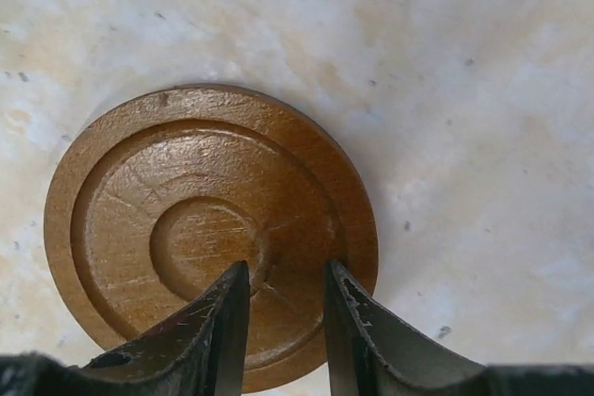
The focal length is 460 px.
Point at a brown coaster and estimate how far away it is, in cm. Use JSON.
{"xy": [202, 182], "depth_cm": 14.8}
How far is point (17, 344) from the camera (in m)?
0.180
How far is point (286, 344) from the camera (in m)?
0.163
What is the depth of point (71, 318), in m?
0.175
